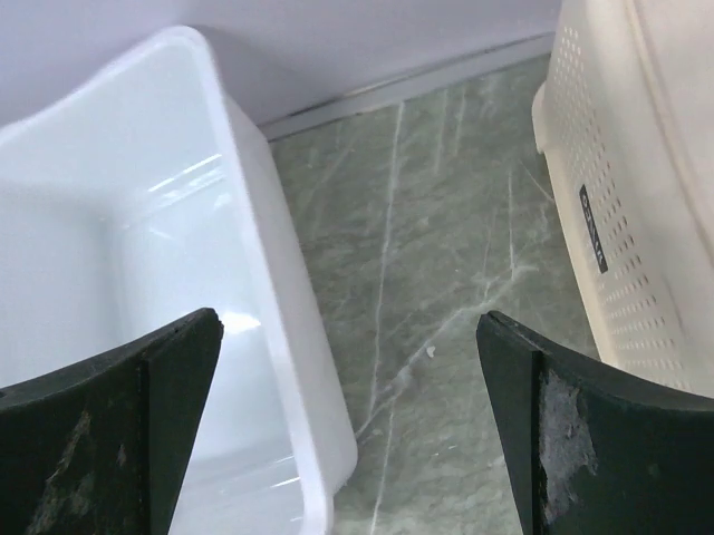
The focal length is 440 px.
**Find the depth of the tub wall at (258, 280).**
29.2 cm

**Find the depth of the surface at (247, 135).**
38.6 cm

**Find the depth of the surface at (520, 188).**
39.6 cm

